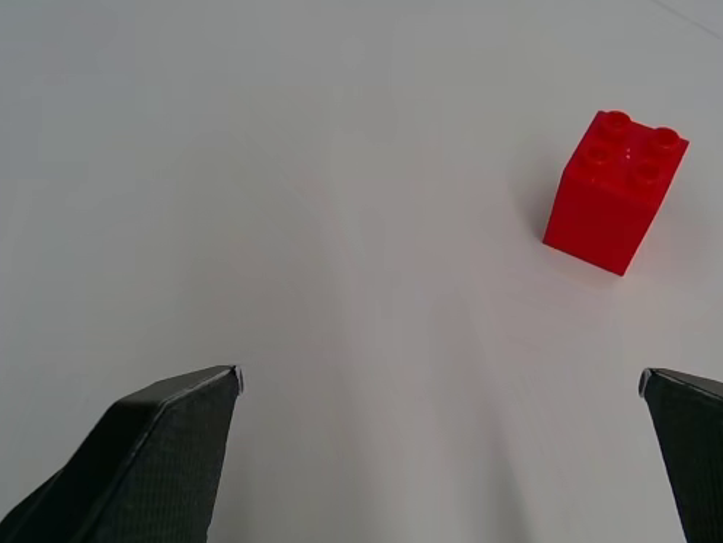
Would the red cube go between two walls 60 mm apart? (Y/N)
Y
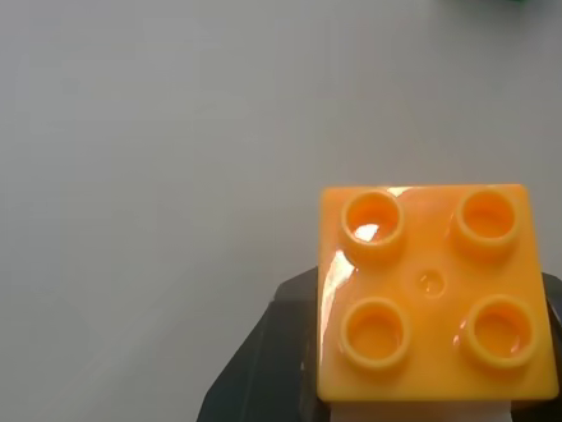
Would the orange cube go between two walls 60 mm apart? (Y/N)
Y
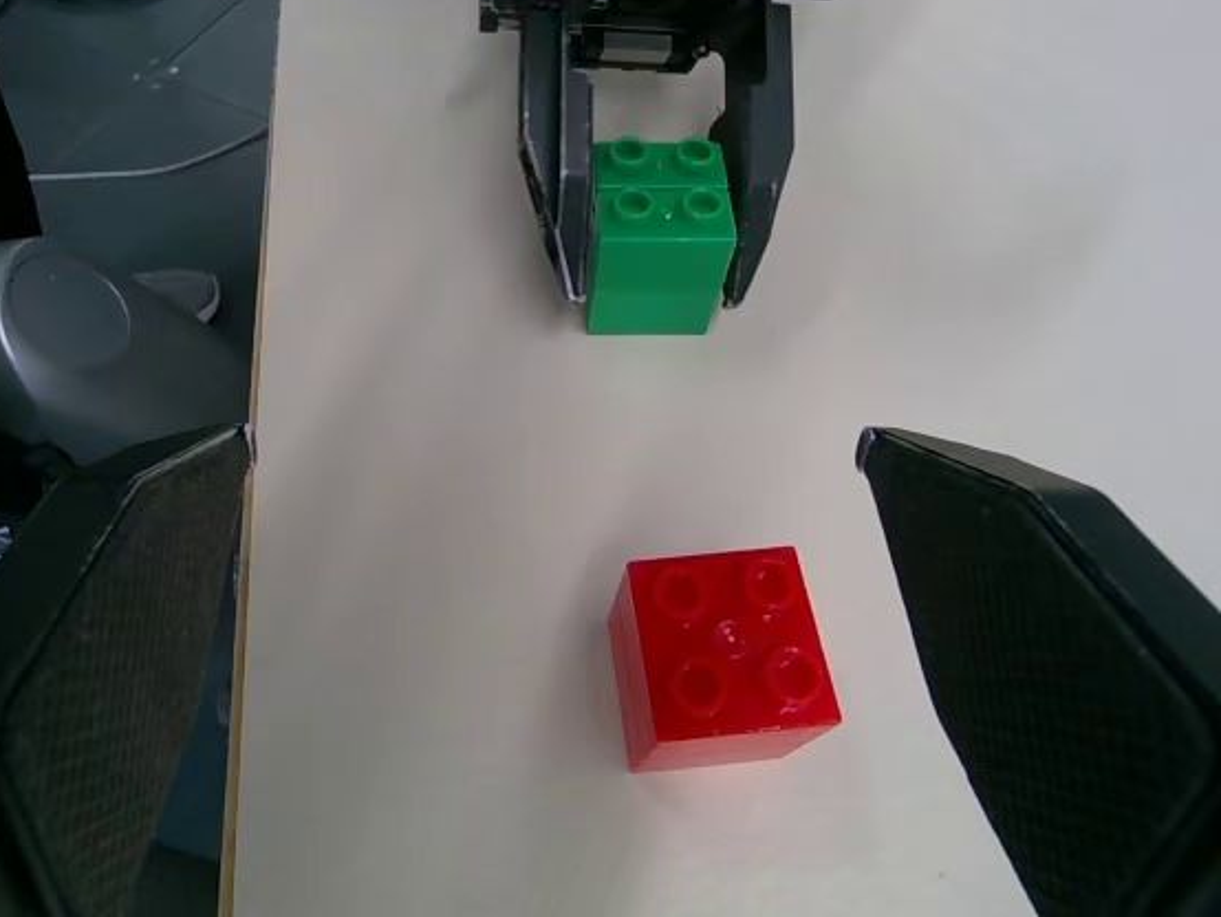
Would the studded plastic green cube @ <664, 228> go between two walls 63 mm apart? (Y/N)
Y
